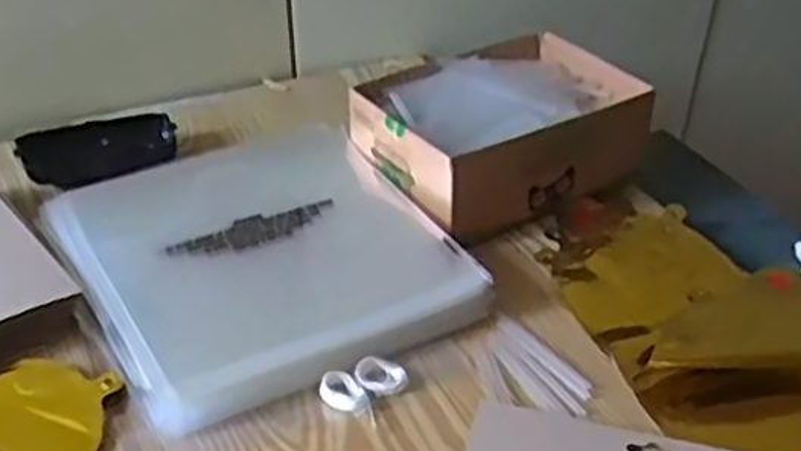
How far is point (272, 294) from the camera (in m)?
0.585
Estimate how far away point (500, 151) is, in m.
0.644
